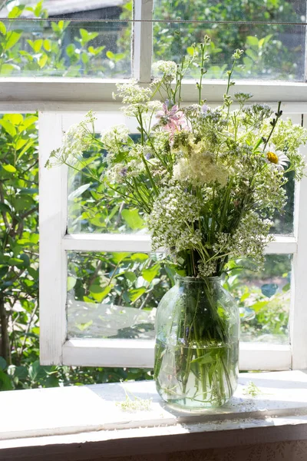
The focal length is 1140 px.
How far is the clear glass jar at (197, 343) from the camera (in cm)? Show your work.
Endpoints: (199, 278), (196, 409)
Real size ≈ 23.5 cm
Apparent size = √((199 − 196)² + (409 − 278)²) = 131 px
Depth = focal length × real size / apparent size = 1140 × 23.5 / 131 = 204.5 cm
